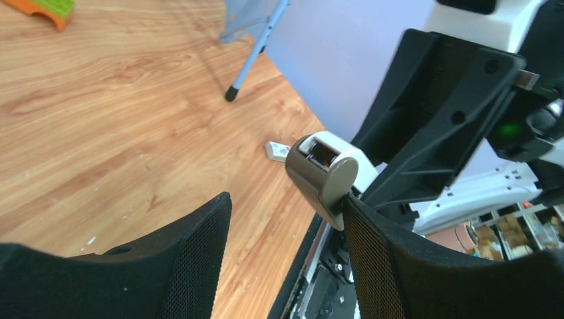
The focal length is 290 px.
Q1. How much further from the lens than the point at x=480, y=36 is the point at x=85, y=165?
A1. Approx. 0.122 m.

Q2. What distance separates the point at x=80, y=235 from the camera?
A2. Approx. 0.270 m.

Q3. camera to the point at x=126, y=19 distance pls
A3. Approx. 0.448 m.

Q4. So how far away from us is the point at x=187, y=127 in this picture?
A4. Approx. 0.430 m.

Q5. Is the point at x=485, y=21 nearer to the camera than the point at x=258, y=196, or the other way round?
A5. The point at x=485, y=21.

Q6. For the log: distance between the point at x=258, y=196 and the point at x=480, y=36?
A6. Approx. 0.358 m.

